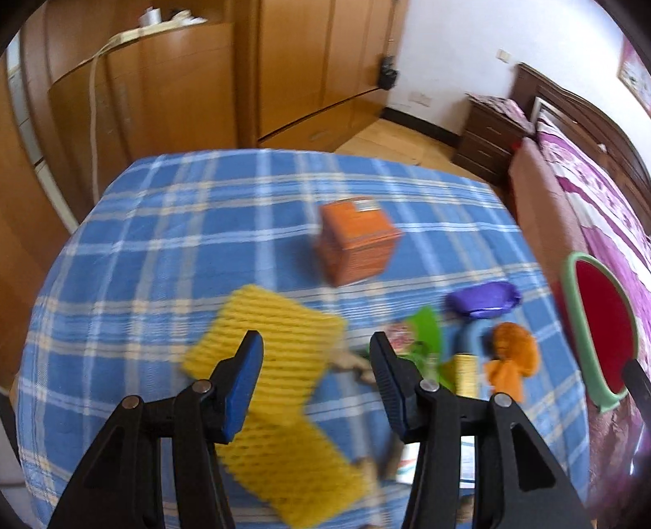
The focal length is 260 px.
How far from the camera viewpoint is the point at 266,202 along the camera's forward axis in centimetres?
24.8

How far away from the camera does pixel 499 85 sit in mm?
1220

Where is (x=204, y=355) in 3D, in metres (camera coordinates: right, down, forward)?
(-0.073, 0.055, 0.136)

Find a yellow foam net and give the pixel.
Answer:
[276, 353]

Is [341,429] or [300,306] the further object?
[300,306]

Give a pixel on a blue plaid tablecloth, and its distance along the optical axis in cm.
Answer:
[156, 254], 19.3 cm

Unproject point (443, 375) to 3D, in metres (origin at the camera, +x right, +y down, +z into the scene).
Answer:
(0.082, 0.076, 0.151)

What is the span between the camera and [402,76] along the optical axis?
156.9 cm

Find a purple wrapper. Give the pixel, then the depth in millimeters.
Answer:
(483, 302), 182 millimeters

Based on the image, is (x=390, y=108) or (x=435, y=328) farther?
(x=390, y=108)

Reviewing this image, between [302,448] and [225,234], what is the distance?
0.181m

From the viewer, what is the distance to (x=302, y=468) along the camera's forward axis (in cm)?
10.5

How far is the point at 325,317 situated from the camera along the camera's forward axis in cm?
17.0

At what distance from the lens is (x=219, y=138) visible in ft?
2.189

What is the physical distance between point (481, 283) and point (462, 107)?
202.1 centimetres

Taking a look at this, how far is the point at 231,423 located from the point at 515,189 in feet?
5.376

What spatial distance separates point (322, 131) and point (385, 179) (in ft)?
3.131

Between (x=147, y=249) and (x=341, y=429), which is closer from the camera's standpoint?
(x=341, y=429)

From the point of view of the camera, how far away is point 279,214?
0.239m

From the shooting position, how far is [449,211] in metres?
0.285

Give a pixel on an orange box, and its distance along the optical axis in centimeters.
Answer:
(355, 240), 16.4 centimeters
